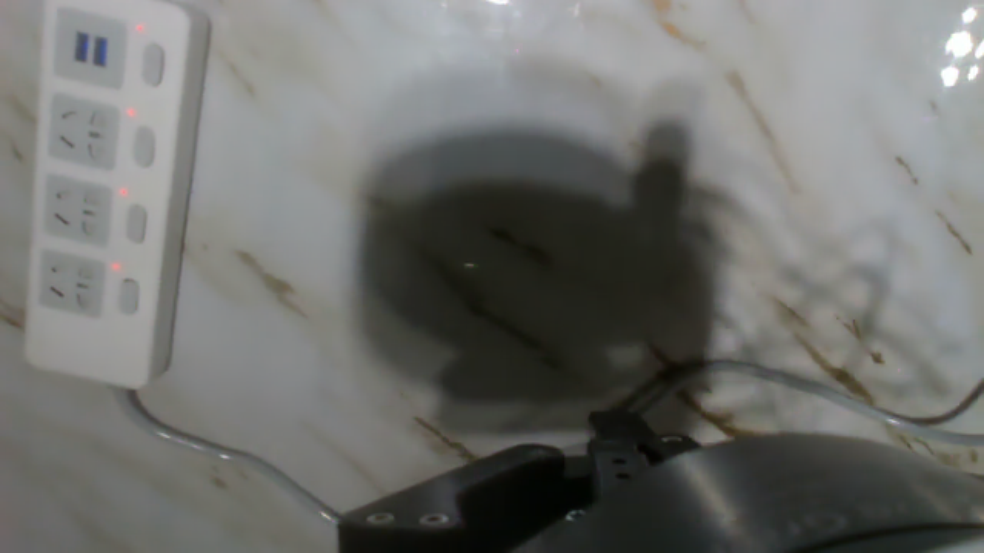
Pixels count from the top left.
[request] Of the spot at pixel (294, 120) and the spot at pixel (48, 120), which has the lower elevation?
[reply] spot at pixel (294, 120)
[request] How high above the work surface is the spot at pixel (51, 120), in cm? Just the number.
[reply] 3.0
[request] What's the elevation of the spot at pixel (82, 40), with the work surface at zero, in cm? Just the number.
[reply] 2.9
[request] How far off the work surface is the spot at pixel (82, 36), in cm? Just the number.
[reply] 2.9
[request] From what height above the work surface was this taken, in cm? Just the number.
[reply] 40.2
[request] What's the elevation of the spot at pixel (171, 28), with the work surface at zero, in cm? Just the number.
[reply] 2.8
